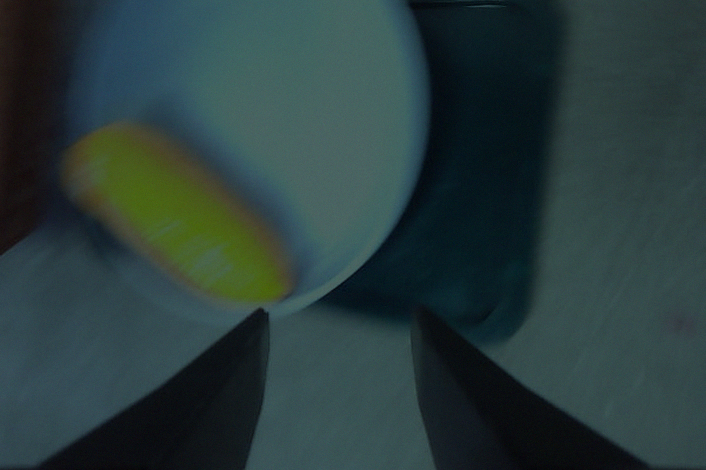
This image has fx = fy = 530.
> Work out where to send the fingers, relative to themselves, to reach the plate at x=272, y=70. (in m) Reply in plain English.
Approximately 0.035m to the left, 0.033m up and 0.178m forward.
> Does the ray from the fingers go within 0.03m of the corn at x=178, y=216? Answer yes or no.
no
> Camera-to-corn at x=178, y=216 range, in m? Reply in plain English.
0.251m.
